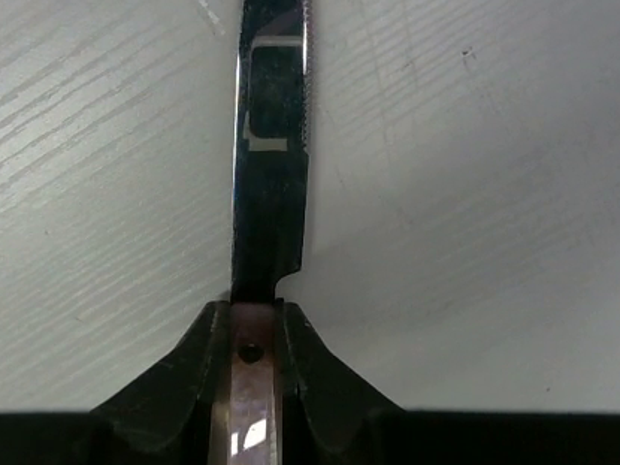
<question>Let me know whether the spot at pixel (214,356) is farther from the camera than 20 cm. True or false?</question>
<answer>False.</answer>
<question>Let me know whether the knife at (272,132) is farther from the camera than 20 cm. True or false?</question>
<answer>False.</answer>
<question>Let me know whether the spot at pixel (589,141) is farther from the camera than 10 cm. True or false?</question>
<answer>True.</answer>
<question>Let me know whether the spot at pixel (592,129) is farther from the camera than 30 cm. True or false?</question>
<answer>False.</answer>
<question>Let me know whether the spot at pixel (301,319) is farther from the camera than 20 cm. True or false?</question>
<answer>False.</answer>
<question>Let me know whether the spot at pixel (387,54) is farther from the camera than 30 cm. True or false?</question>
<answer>False.</answer>
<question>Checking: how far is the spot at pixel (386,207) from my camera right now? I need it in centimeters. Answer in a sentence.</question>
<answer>It's roughly 14.5 cm from the lens.</answer>
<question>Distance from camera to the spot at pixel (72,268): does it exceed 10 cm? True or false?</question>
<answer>True.</answer>
